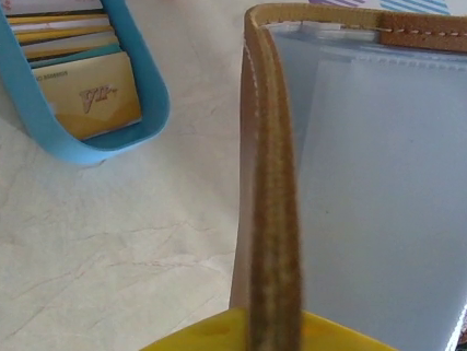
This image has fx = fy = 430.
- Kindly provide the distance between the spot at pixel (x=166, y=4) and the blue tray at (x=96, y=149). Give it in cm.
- Somewhere around 21 cm.
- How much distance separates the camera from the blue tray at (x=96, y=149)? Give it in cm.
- Maybe 29 cm.
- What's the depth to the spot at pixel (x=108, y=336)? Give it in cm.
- Close to 31 cm.
